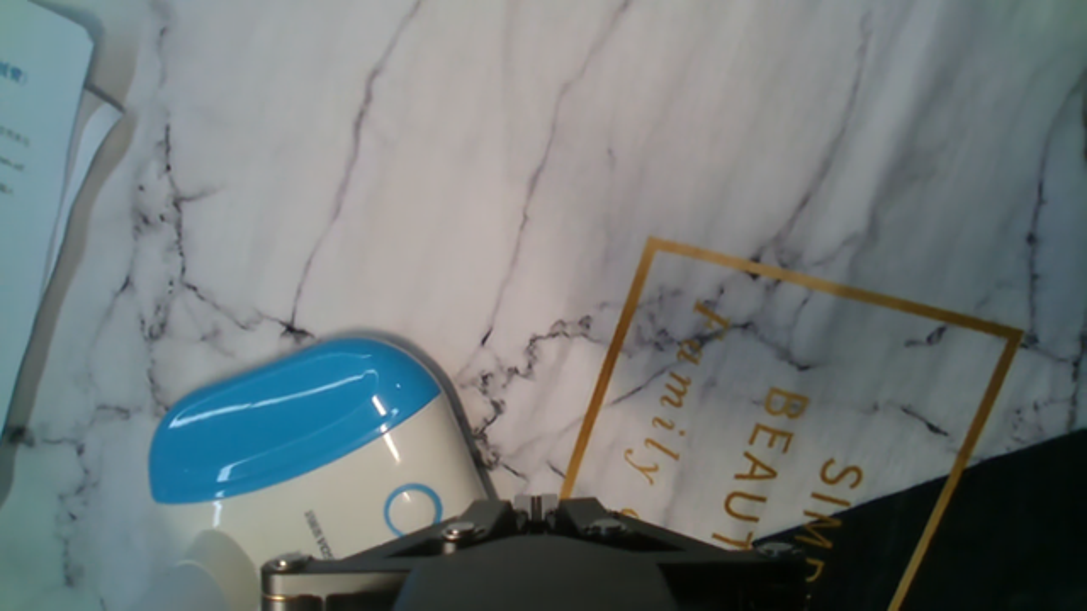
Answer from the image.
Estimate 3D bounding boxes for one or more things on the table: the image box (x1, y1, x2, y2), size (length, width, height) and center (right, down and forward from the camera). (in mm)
blue and white device: [149, 338, 486, 575]; [151, 94, 34]; [-115, 71, 376] mm

